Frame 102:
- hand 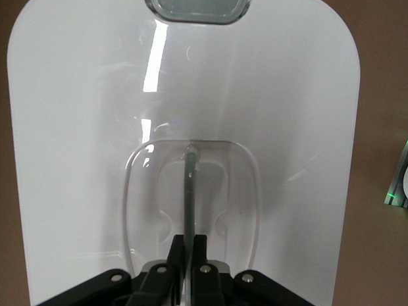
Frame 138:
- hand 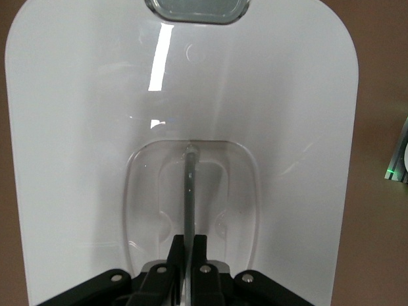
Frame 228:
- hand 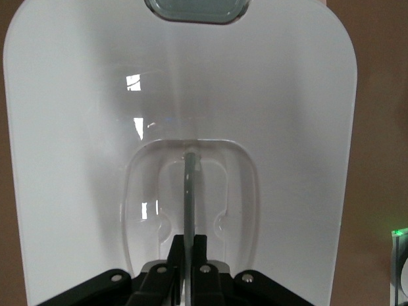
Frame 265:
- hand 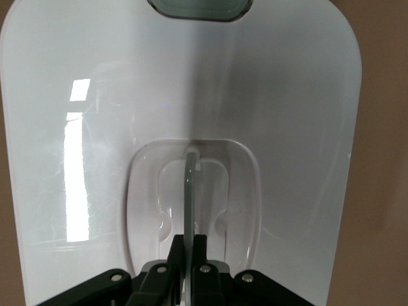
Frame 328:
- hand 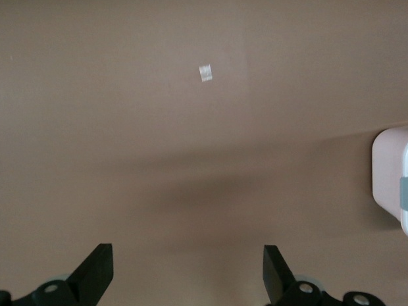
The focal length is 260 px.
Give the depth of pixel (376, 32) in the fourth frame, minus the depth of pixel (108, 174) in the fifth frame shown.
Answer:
-11.3 inches
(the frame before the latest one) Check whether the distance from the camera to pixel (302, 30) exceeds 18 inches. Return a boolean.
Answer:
false
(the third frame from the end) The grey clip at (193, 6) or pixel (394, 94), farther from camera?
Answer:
pixel (394, 94)
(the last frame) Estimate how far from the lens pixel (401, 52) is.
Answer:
20.8 inches
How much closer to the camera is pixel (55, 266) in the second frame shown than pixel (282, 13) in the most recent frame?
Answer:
12.5 inches
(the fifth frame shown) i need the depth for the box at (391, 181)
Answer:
20.0 inches
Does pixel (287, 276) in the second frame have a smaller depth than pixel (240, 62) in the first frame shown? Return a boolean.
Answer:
false
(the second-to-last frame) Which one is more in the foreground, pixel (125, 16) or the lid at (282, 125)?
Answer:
pixel (125, 16)
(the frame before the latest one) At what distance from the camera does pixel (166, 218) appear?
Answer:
8.8 inches
